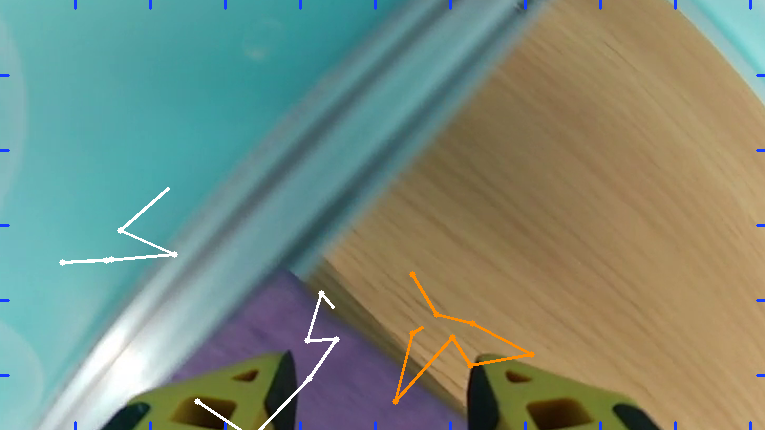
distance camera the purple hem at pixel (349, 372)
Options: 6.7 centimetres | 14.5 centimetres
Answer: 14.5 centimetres
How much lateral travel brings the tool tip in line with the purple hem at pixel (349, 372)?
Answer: left by 1.6 centimetres
